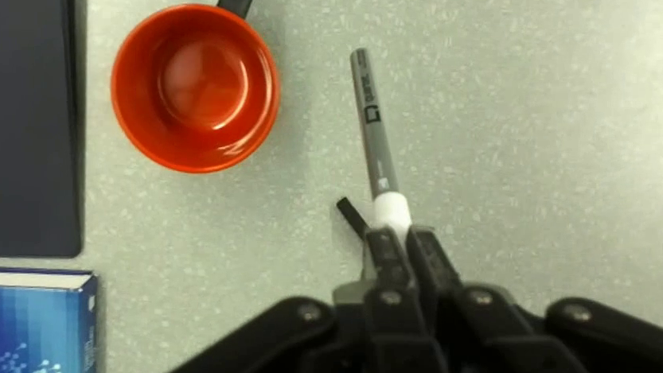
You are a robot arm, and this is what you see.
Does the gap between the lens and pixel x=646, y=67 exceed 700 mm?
no
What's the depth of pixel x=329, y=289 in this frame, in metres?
0.43 m
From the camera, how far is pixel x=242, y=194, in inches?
16 in
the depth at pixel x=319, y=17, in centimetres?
39 cm
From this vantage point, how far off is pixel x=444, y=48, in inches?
16 in
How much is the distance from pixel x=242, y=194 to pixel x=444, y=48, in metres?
0.17 m
